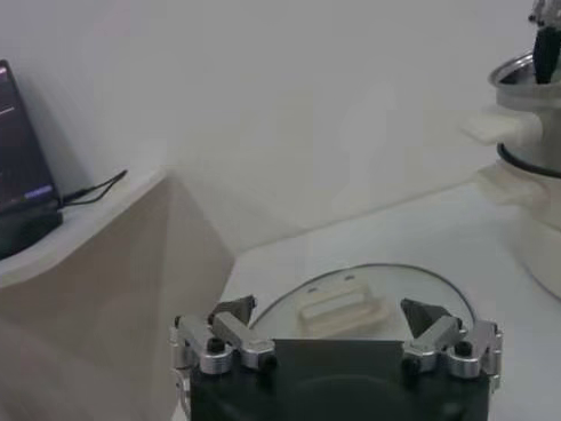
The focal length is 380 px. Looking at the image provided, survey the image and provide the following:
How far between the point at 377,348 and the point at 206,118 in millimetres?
568

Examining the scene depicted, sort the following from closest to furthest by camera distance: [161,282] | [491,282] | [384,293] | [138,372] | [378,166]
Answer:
[491,282]
[384,293]
[378,166]
[161,282]
[138,372]

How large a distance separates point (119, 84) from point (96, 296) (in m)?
0.43

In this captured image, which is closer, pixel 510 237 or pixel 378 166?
pixel 510 237

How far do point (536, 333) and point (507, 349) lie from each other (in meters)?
0.03

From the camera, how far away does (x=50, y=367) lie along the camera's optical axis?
0.88 m

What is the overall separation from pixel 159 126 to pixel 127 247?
0.25m

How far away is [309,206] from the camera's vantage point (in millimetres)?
693

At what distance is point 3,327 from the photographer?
84.8 cm

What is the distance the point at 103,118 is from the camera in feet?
2.21

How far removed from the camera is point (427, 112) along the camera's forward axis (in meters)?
0.61

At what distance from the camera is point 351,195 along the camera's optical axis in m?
0.68

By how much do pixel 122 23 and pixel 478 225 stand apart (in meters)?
0.63

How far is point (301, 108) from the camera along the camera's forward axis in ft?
2.07

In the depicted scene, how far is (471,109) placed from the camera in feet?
1.97

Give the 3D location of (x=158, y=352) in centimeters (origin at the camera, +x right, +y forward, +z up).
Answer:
(-26.4, 84.0, -30.9)

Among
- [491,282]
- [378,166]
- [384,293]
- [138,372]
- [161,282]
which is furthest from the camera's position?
[138,372]

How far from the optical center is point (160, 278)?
30.55 inches

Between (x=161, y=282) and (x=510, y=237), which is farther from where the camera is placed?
(x=161, y=282)

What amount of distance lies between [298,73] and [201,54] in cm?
15.9

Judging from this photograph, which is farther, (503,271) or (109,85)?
(109,85)

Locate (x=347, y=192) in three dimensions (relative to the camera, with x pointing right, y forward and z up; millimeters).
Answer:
(124, 676, 32)

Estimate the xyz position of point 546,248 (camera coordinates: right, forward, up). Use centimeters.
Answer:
(25.2, 33.2, -3.6)
